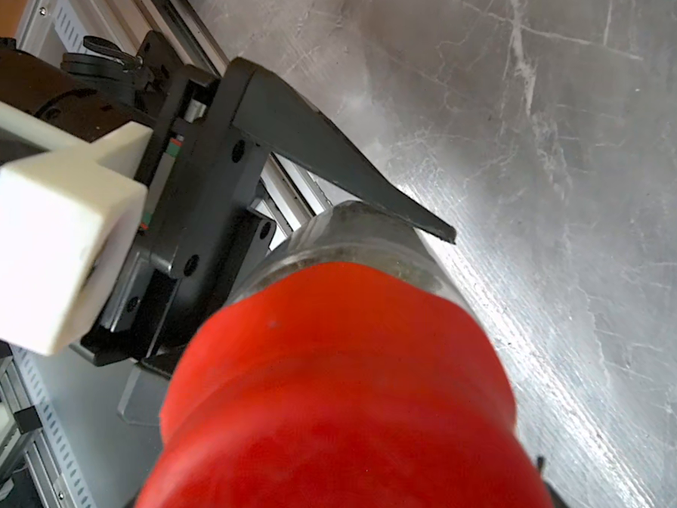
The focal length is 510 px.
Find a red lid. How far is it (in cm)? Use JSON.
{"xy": [343, 482], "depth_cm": 6.1}
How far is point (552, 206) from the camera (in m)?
0.307
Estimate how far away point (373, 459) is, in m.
0.061
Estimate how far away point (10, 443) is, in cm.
69.9
